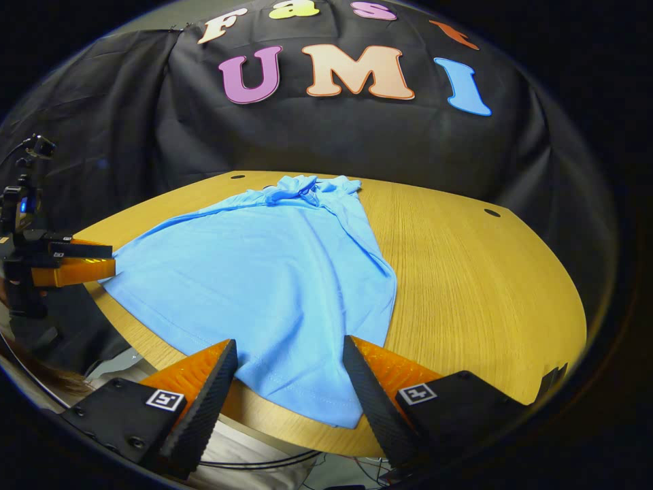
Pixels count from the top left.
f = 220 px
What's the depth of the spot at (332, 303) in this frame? Maybe 18.9 centimeters.
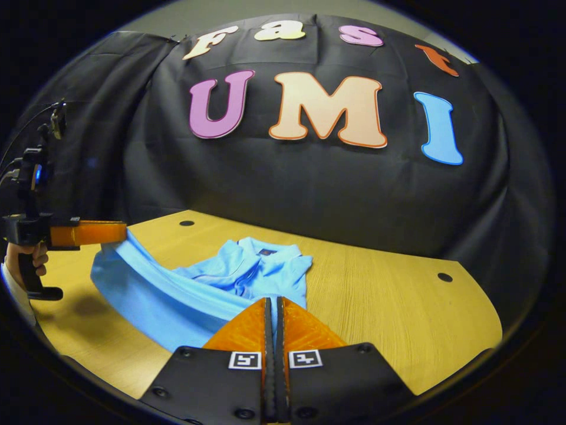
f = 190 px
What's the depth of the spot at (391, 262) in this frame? Maybe 44.5 centimeters.
